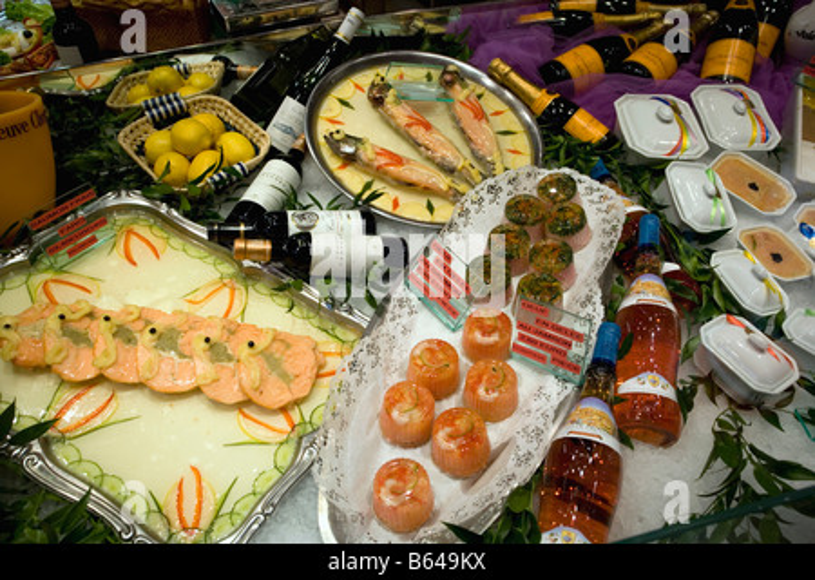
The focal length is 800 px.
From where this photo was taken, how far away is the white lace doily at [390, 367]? 103.6 cm
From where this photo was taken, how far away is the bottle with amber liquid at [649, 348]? 107.5 cm
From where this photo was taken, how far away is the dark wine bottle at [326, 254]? 111.2 cm
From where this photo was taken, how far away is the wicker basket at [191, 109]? 131.9 cm
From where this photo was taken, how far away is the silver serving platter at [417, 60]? 146.8 cm
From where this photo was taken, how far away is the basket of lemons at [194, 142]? 124.1 cm
